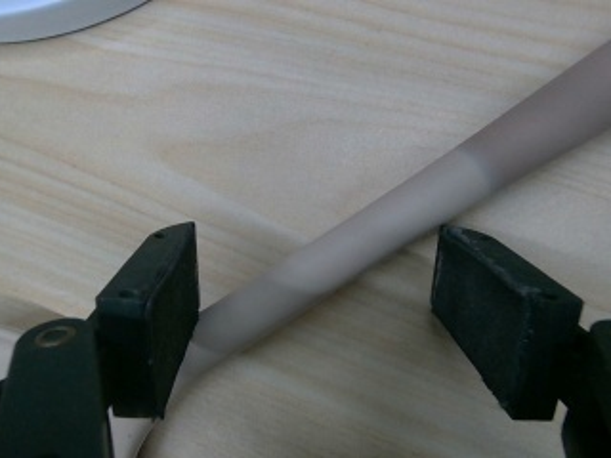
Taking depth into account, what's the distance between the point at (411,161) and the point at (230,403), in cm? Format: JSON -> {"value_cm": 8.3}
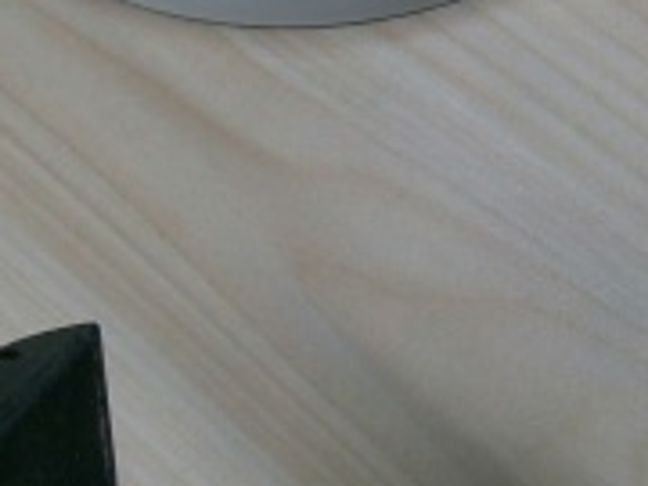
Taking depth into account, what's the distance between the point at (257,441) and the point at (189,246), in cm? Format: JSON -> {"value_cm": 4.2}
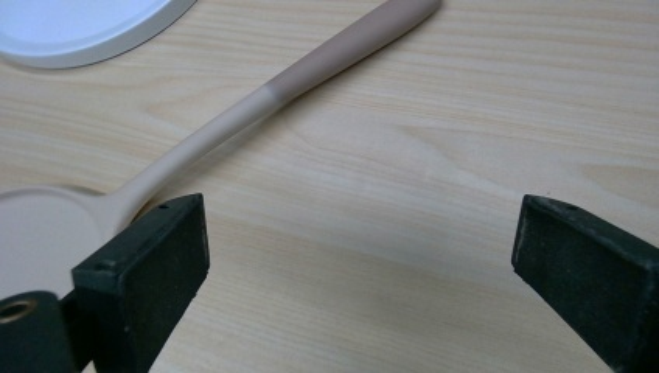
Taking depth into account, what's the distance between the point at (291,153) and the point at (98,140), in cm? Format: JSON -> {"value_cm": 12.3}
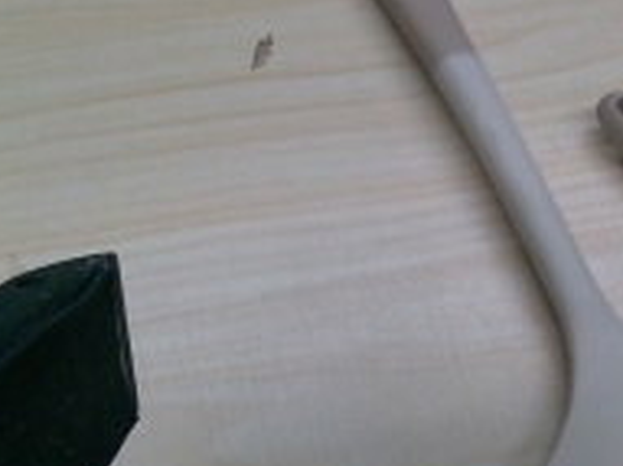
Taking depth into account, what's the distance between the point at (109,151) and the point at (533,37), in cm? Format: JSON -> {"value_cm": 14.7}
